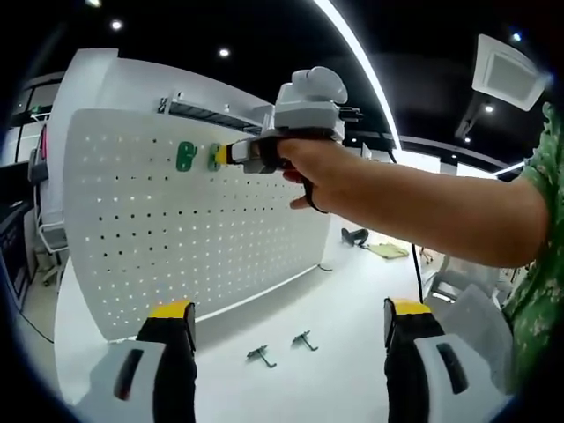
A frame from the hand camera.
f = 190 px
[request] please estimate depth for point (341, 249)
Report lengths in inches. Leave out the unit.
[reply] 35.4
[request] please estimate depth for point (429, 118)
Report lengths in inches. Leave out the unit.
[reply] 106.1
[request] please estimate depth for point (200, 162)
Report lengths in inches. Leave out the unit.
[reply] 10.1
